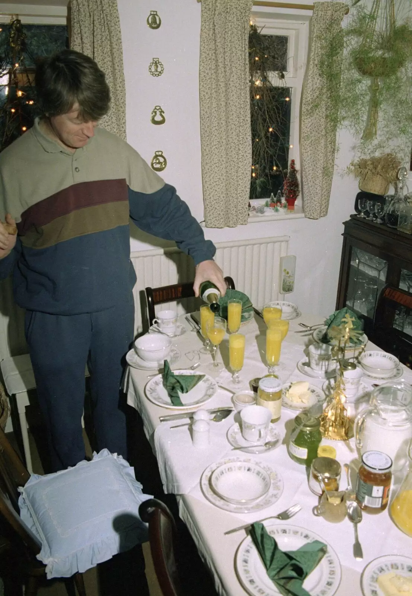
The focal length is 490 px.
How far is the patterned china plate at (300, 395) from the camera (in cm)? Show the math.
Edges: (282, 402), (324, 394)
Actual span across the line of sight: about 13.8 cm
Apparent span = sqrt((324 - 282)^2 + (402 - 394)^2) = 43 px
Distance from the camera = focal length * actual span / apparent span = 490 * 13.8 / 43 = 157.3 cm
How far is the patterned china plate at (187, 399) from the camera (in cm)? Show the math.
Edges: (144, 389), (217, 388)
Actual span across the line of sight: about 24.6 cm
Apparent span = sqrt((217 - 144)^2 + (389 - 388)^2) = 73 px
Distance from the camera = focal length * actual span / apparent span = 490 * 24.6 / 73 = 165.1 cm
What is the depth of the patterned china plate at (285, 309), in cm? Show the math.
Edges: (264, 305), (300, 315)
Actual span across the line of sight: about 17.0 cm
Apparent span = sqrt((300 - 264)^2 + (315 - 305)^2) = 37 px
Distance from the camera = focal length * actual span / apparent span = 490 * 17.0 / 37 = 225.1 cm
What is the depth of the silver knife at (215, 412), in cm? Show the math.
Edges: (160, 421), (234, 410)
Actual span across the line of sight: about 23.1 cm
Apparent span = sqrt((234 - 160)^2 + (421 - 410)^2) = 75 px
Distance from the camera = focal length * actual span / apparent span = 490 * 23.1 / 75 = 150.9 cm
